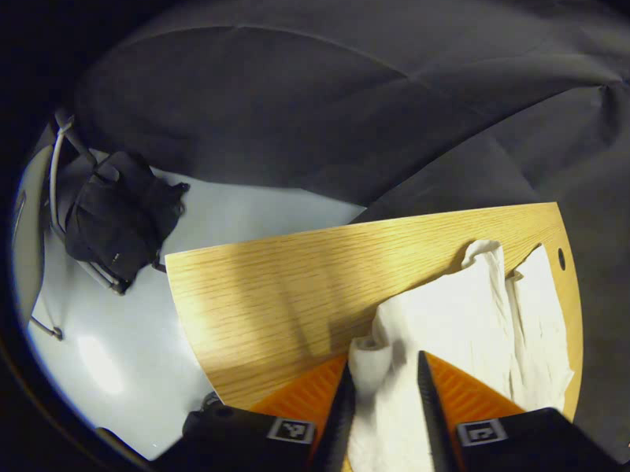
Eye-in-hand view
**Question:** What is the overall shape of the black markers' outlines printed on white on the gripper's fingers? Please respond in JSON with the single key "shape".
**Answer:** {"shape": "square"}

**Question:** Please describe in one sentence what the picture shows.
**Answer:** The picture shows a wrist-level view of a gripper with black and orange fingers holding white cloth over a wooden tabletop, with dark sheeting and a pale grey floor around it.

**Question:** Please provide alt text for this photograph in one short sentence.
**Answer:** A two-fingered gripper pinches white fabric above a surface.

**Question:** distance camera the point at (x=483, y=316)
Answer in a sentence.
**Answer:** The camera is separated from the point at (x=483, y=316) by 186 mm.

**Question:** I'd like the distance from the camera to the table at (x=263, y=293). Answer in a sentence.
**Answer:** The table at (x=263, y=293) has a depth from the camera of 138 mm.

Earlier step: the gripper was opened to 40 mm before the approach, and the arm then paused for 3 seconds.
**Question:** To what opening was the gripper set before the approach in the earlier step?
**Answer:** 40 mm

